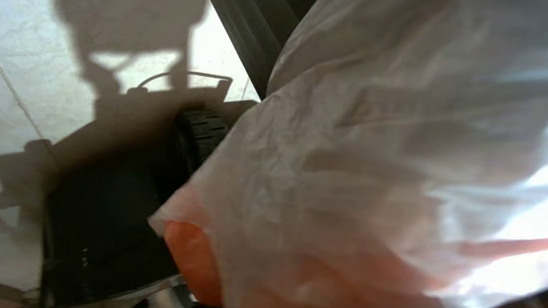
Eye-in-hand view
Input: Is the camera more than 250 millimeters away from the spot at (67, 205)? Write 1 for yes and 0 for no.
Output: 1
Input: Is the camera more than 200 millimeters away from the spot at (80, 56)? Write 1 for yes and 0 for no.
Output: 1
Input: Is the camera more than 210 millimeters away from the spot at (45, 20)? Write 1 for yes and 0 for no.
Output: 1
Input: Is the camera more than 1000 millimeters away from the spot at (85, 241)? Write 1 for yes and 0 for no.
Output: 0
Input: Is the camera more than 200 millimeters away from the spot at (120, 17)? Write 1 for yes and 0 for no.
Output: 1
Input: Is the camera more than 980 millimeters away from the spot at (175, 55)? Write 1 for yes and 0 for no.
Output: 0
